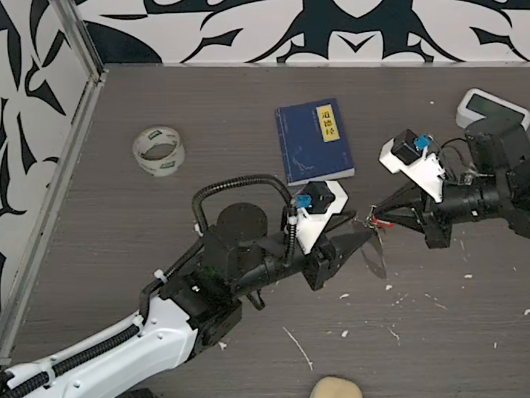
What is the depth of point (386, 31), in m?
1.214
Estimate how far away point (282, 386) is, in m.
0.812
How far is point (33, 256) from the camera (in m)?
0.999
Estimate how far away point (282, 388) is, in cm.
81.3
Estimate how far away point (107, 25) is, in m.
1.182
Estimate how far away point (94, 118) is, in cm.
119.4
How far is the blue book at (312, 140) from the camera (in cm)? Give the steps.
Actual span ≈ 12.6 cm
Endpoints: (281, 146), (344, 135)
Span in pixels = √((344 − 281)² + (146 − 135)²) = 64 px
Focal length ≈ 550 px
Distance from the camera = focal length × actual span / span in pixels = 550 × 12.6 / 64 = 108.3 cm
